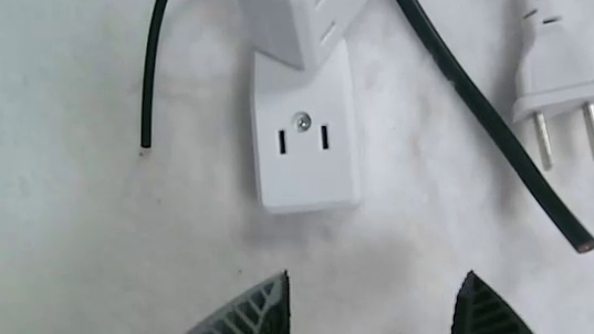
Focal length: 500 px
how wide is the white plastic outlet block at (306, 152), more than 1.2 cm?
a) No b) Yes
b)

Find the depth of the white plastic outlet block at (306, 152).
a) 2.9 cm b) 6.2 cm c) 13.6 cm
c)

